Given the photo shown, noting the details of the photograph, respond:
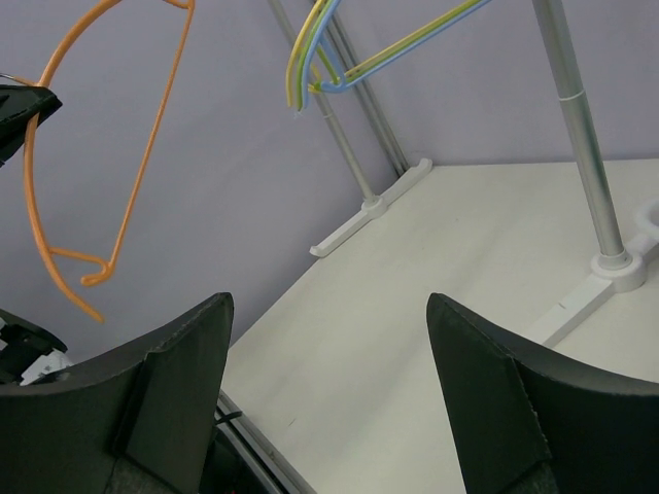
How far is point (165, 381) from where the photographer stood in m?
0.091

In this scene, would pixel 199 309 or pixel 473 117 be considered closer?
pixel 199 309

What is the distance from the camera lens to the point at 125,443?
7.3cm

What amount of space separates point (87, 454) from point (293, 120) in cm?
88.6

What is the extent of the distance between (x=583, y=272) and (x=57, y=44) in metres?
0.863

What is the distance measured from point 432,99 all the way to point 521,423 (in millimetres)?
888

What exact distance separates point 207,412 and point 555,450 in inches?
3.68

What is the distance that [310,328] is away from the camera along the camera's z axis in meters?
0.746

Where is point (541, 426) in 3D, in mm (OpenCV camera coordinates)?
(36, 31, 70)

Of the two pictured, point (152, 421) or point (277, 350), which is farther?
point (277, 350)

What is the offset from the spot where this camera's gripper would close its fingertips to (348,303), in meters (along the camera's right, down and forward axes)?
(0.029, 0.076, 0.597)

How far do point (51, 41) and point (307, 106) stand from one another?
0.472 metres

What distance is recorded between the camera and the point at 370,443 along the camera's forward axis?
0.505 metres

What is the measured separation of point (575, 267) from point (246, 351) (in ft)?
1.920

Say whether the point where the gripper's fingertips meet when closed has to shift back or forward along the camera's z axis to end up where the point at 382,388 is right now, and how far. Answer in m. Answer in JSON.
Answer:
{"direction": "forward", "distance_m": 0.411}

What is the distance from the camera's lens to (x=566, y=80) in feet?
1.271

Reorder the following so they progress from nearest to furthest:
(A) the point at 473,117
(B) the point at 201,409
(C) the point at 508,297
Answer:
(B) the point at 201,409
(C) the point at 508,297
(A) the point at 473,117

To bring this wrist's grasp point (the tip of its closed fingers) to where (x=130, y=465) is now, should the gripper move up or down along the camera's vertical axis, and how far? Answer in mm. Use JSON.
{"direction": "down", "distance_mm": 21}

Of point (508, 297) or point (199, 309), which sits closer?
point (199, 309)

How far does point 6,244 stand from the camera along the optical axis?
63.6cm

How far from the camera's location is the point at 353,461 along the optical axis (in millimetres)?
497

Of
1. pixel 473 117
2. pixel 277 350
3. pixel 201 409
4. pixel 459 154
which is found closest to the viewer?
pixel 201 409

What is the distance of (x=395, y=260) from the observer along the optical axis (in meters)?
0.775

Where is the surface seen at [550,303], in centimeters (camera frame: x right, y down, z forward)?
(28.6, 6.8, 52.9)

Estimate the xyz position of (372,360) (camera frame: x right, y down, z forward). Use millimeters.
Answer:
(58, 165, 609)

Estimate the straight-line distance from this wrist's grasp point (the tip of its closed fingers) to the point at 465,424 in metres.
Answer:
0.061

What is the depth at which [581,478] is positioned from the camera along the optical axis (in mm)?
63
